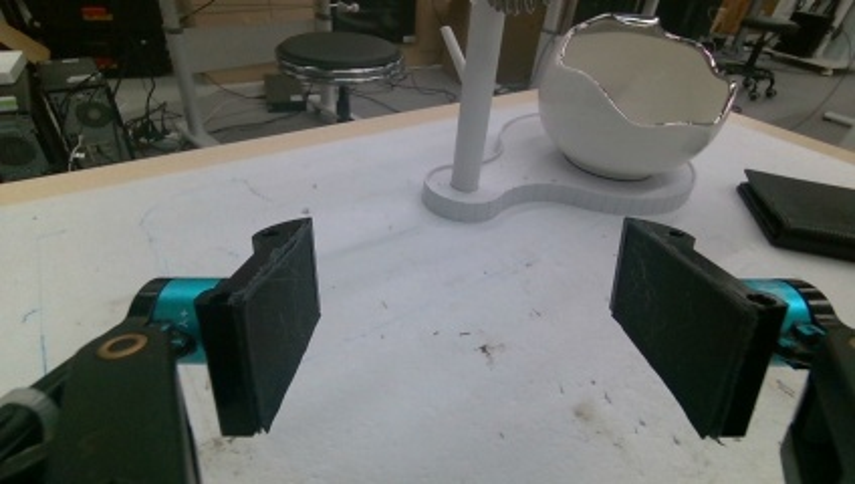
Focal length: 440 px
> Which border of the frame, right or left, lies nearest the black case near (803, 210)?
right
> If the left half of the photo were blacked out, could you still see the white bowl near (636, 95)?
yes
